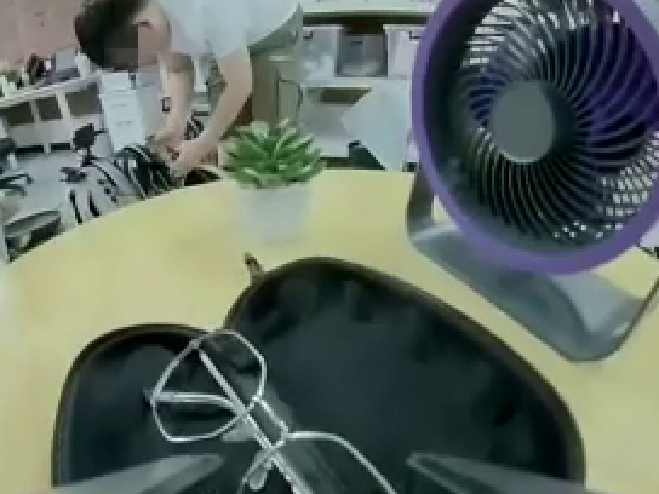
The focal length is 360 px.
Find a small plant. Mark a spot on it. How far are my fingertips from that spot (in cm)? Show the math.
Where the fingertips would meet: pixel (292, 446), depth ≈ 10.7 cm
Small plant: pixel (272, 161), depth ≈ 23.5 cm
Ahead = object depth - fingertip depth = 23.5 - 10.7 = 12.8 cm
Right of the fingertips ≈ -2.1 cm
Down from the fingertips ≈ -12.9 cm
Distance = sqrt(ahead^2 + right^2 + down^2) = sqrt(12.8^2 + (-2.1)^2 + (-12.9)^2) = 18.3 cm
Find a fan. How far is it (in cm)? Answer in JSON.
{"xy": [546, 127], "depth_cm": 14.2}
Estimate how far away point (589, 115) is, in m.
0.136
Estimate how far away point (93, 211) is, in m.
1.524
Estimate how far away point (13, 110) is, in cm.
333.3
